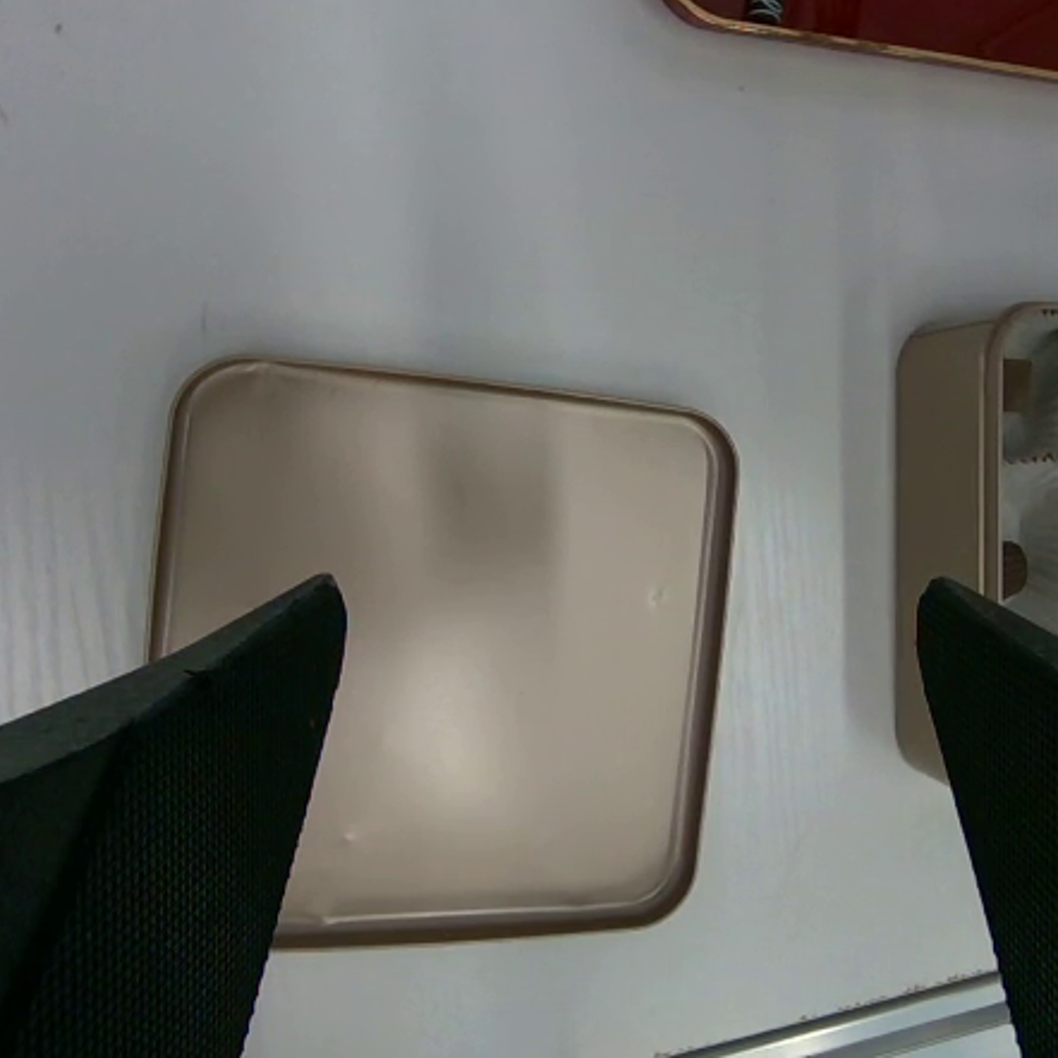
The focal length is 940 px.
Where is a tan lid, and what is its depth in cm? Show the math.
Pixel: (446, 652)
Edges: (405, 942), (461, 382)
Size in the image = √((461 − 405)² + (942 − 382)²) = 563 px
Actual size ≈ 18.9 cm
Depth = focal length × actual size / size in the image = 940 × 18.9 / 563 = 31.6 cm
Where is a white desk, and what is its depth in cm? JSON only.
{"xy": [362, 149], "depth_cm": 30.3}
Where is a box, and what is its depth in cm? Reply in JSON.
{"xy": [949, 508], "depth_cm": 34.0}
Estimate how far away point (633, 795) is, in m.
0.339
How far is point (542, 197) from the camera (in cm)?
32.2
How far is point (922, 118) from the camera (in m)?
0.368
